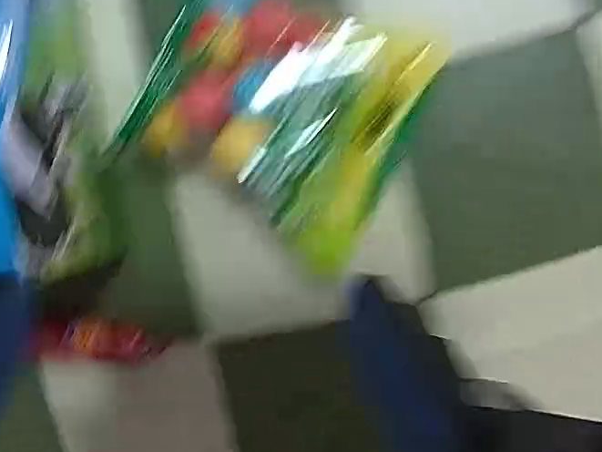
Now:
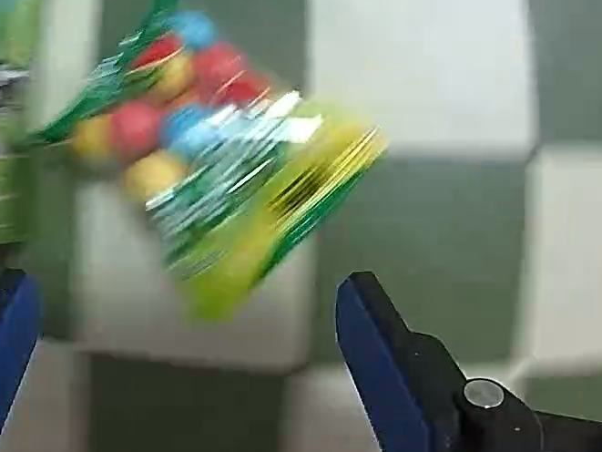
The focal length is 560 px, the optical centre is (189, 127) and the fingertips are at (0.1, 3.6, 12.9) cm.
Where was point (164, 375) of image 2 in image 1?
[294, 344]
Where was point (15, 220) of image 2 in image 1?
[110, 233]
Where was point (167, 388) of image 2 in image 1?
[293, 360]
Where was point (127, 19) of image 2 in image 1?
[162, 16]
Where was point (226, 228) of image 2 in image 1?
[320, 173]
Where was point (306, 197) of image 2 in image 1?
[387, 121]
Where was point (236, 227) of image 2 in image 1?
[330, 169]
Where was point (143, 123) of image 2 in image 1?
[213, 97]
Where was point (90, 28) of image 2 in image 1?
[129, 36]
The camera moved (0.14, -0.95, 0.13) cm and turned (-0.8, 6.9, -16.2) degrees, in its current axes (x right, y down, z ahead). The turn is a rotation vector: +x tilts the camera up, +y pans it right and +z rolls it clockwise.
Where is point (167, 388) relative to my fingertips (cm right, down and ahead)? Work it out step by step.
In image 1: (293, 360)
Lens distortion: too large to triangulate
Depth ≈ 16.3 cm
Right of the camera ≈ -0.7 cm
Down from the camera ≈ 8.3 cm
From the fingertips = (right, down, depth) − fingertips = (-0.7, 8.3, 16.3) − (0.1, 3.6, 12.9) = (-0.8, 4.7, 3.4) cm
Between the fingers? no
